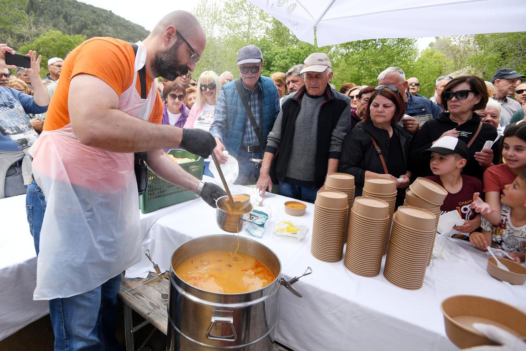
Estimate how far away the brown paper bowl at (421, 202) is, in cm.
161.1
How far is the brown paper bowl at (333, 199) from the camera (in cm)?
156.7
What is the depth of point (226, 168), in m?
2.582
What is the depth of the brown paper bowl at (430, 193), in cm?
157.0
